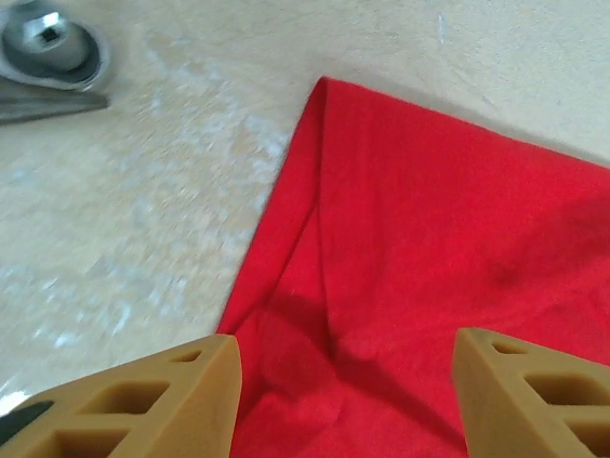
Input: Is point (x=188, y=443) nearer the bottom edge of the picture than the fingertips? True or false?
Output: true
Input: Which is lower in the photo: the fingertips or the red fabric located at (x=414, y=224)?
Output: the fingertips
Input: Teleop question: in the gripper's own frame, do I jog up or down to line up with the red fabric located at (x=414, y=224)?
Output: down
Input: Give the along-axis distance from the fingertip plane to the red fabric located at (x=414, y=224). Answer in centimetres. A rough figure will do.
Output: 9 cm
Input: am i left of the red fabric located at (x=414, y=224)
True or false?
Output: true
